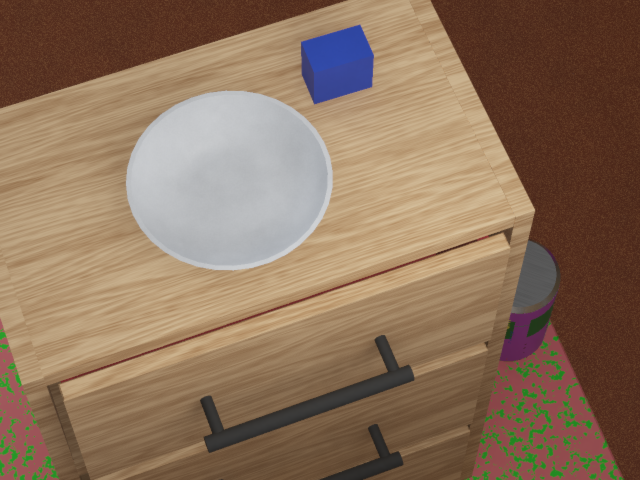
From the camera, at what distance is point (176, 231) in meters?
1.046

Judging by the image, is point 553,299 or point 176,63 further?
point 553,299

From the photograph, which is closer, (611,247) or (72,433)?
(72,433)

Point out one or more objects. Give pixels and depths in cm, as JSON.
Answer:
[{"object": "block", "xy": [337, 64], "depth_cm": 106.8}]

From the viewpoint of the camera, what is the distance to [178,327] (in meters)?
1.025

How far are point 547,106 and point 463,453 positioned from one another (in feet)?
3.658

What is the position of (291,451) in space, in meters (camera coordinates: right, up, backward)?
(-0.021, -0.153, -1.238)

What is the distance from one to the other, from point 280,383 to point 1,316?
0.642 feet

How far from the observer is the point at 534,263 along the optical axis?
1.468 metres

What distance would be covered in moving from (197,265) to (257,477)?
292 mm

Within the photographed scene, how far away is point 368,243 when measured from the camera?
1052 mm

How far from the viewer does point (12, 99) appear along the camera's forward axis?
95.56 inches

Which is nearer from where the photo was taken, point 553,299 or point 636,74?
point 553,299

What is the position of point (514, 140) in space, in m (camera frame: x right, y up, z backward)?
(0.273, 0.140, -2.398)

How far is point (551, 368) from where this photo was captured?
60.70 inches

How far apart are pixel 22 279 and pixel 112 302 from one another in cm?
5.8

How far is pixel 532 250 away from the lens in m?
1.474

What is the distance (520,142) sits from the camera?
7.861ft
